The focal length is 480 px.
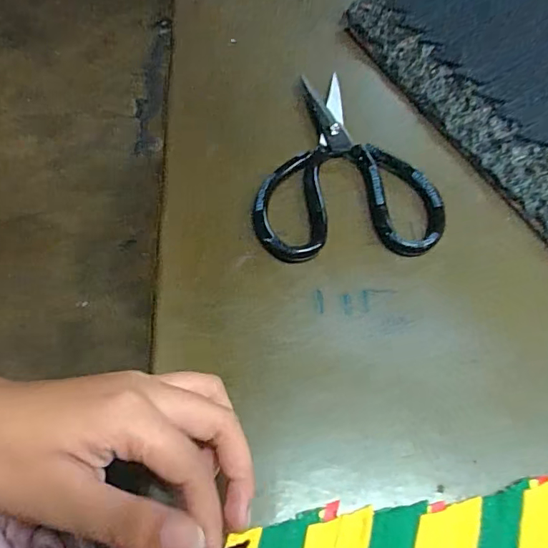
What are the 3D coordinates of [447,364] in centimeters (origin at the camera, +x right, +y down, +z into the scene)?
(10.7, 5.6, 29.9)

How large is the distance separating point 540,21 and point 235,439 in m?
0.407

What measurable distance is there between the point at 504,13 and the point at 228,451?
416mm

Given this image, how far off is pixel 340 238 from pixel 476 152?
0.136 metres

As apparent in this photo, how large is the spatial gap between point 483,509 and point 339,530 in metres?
0.077

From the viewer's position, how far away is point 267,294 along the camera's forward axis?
32.0cm

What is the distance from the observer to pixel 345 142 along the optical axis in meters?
0.374

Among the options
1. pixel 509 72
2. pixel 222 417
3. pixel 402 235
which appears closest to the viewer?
pixel 222 417

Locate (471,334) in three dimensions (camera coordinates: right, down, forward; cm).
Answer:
(12.6, 3.9, 31.0)

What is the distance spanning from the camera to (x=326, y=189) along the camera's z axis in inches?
14.12

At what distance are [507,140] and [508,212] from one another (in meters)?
0.061

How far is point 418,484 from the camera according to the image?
0.262 meters

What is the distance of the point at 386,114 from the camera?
40.9cm

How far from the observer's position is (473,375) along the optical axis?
0.298 meters

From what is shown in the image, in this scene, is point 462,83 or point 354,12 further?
point 354,12

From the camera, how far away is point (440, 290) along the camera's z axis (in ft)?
1.065

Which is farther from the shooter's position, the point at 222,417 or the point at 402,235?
the point at 402,235

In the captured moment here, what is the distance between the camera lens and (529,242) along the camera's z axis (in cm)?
34.2

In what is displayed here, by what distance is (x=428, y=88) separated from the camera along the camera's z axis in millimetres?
405

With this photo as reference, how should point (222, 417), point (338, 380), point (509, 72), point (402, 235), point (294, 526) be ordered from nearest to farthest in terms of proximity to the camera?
point (222, 417), point (294, 526), point (338, 380), point (402, 235), point (509, 72)

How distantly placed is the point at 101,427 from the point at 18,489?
3.5 cm

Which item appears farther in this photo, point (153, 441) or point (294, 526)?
point (294, 526)

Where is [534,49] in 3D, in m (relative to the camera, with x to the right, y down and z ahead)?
(0.209, -0.181, 0.389)
